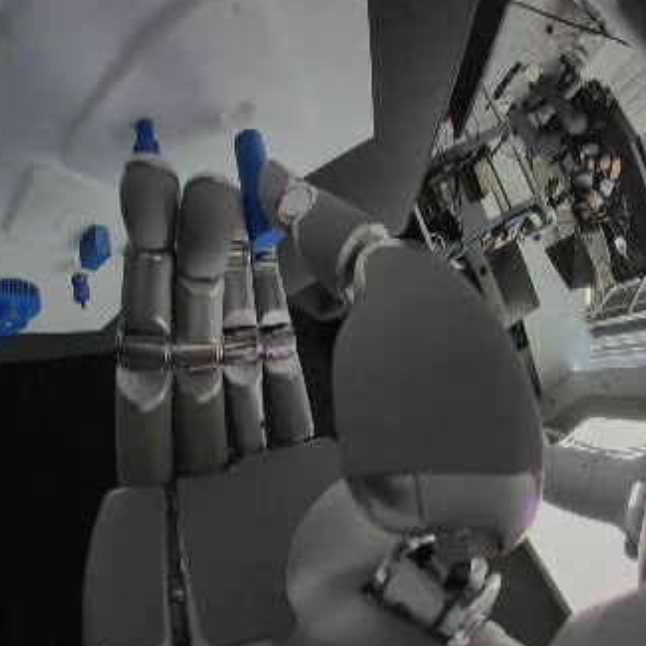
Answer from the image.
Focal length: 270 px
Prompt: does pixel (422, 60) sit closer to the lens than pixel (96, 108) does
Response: No.

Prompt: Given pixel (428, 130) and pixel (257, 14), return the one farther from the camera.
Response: Pixel (428, 130) is further.

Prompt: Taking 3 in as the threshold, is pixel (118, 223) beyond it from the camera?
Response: Yes.

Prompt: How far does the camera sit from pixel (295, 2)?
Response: Close to 3.2 in.

